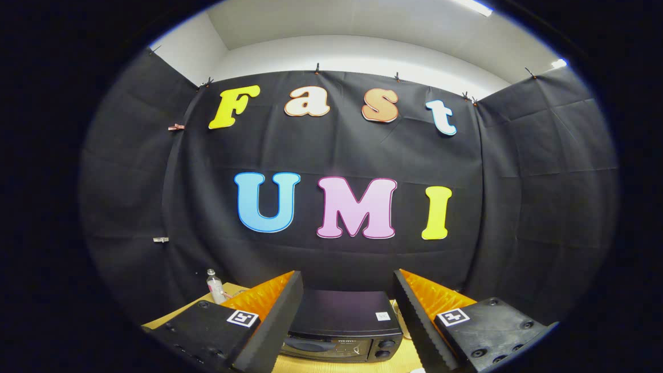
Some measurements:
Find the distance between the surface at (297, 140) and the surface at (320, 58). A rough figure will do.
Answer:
Around 84 cm.
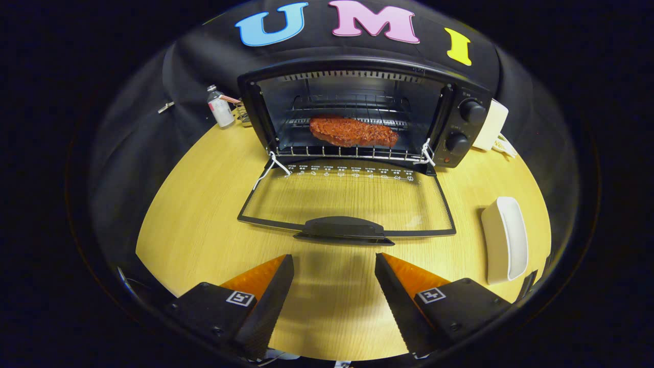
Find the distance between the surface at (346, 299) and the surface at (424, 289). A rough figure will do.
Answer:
Around 11 cm.
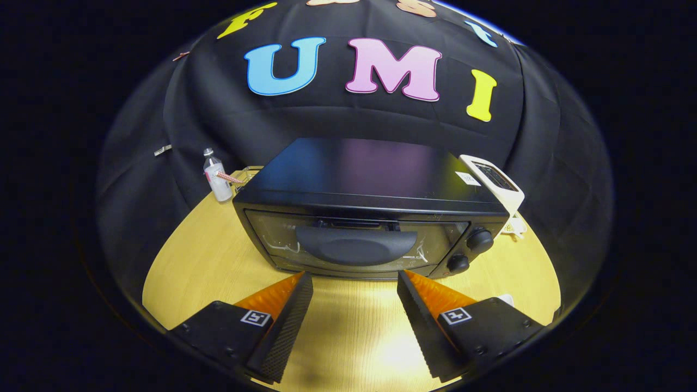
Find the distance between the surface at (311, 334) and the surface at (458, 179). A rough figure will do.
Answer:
Around 34 cm.
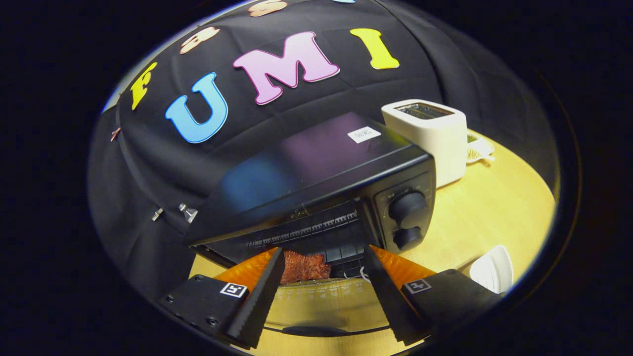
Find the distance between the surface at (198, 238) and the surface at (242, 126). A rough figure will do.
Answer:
Around 58 cm.
